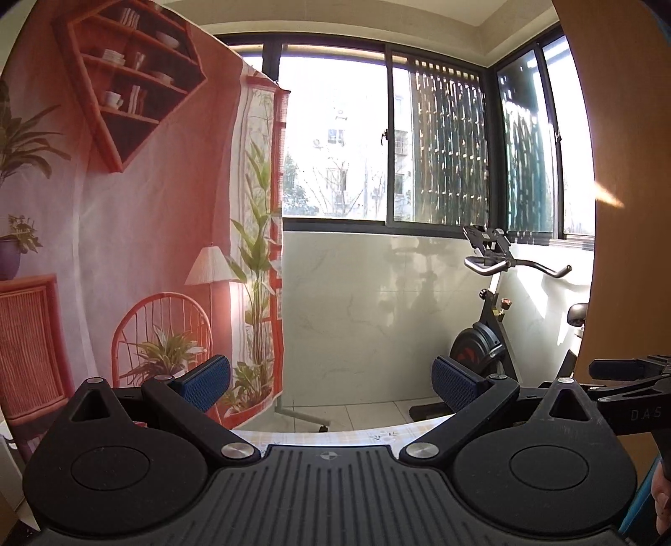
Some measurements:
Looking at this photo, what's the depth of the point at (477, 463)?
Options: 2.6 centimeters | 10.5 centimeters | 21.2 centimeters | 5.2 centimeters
5.2 centimeters
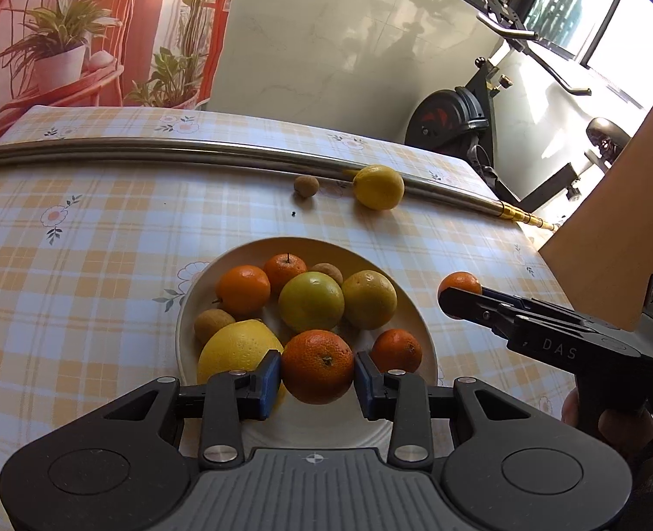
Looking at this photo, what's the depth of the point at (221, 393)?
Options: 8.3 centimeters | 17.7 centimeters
8.3 centimeters
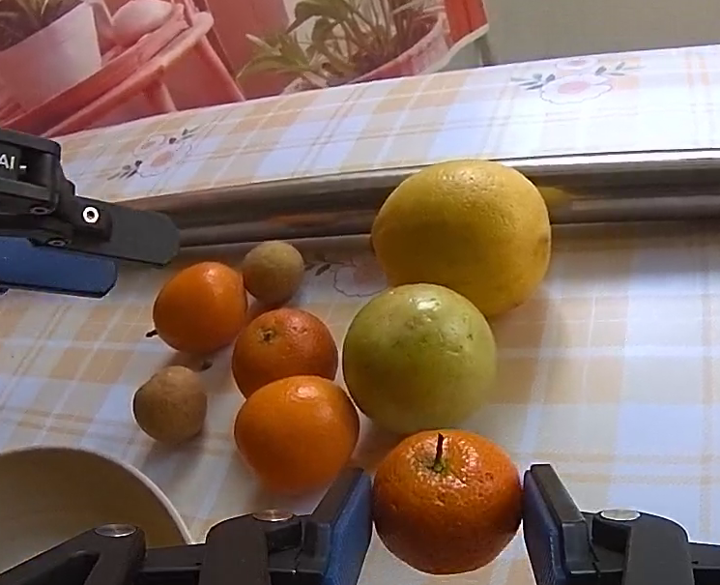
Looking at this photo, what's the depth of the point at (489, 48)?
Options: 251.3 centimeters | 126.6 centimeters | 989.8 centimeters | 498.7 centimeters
126.6 centimeters
